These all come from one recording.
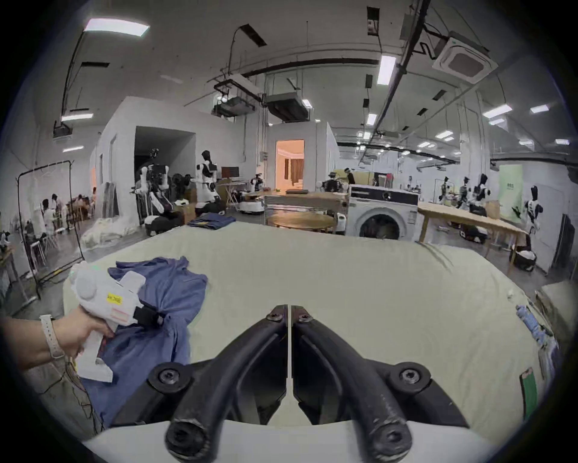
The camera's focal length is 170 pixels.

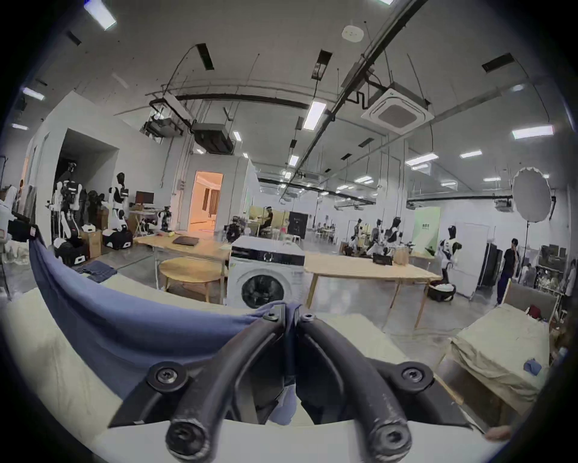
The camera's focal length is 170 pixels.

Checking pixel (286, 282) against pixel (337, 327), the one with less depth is pixel (337, 327).
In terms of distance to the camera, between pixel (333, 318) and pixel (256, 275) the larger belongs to pixel (256, 275).
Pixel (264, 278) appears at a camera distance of 46.9 in.
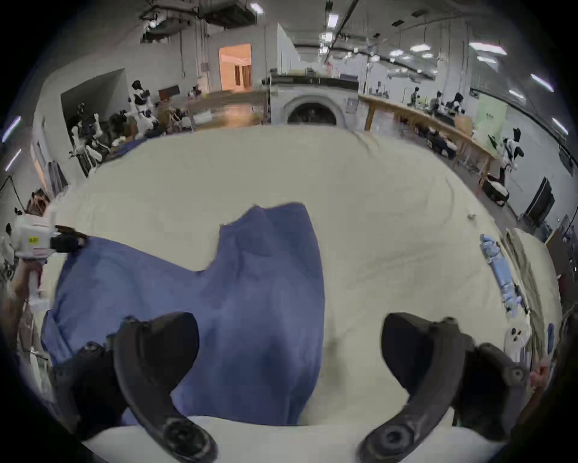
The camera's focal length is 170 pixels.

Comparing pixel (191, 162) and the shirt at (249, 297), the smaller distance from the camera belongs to the shirt at (249, 297).
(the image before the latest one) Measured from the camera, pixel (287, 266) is 48.1 in away.
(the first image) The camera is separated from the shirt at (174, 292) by 14.6 in.
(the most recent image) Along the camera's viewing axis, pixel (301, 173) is 14.1 in out.
